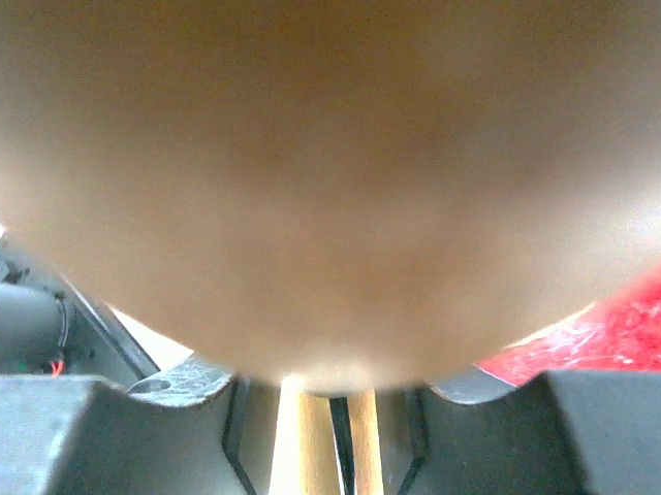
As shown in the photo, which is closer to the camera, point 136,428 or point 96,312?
point 136,428

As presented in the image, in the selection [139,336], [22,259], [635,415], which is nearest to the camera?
[635,415]

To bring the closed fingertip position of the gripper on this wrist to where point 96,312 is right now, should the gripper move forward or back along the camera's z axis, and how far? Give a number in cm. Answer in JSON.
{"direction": "forward", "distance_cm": 18.4}

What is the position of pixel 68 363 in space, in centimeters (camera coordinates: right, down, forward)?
(-19.2, 8.5, 32.9)

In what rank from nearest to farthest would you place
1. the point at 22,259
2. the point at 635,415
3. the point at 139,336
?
the point at 635,415 → the point at 139,336 → the point at 22,259

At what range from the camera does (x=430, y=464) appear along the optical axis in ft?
0.258

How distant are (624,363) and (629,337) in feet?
0.044

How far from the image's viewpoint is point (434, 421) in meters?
0.075

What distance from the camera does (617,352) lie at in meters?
0.227

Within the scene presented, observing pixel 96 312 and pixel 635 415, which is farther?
pixel 96 312

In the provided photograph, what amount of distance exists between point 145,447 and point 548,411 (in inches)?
1.64

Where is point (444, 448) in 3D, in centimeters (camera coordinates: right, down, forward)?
(1.8, 3.1, 7.0)

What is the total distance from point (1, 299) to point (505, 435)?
34.1 centimetres

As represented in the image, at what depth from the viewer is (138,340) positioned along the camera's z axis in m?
0.326

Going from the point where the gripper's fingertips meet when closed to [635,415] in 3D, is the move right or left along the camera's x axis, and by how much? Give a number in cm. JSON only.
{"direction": "right", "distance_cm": 2.3}

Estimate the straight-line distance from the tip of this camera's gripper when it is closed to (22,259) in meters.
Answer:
0.332

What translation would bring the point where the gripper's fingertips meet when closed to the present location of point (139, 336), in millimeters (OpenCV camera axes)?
(-137, 47, 176)

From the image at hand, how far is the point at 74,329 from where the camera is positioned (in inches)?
13.09

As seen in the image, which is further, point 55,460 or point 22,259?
point 22,259

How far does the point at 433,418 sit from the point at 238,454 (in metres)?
0.035

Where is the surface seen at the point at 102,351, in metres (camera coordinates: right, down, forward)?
(-0.163, 0.074, 0.322)

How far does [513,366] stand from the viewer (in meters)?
0.239

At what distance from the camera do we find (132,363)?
1.033ft

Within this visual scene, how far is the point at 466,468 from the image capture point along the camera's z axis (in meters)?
0.060

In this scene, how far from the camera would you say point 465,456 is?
0.060 m
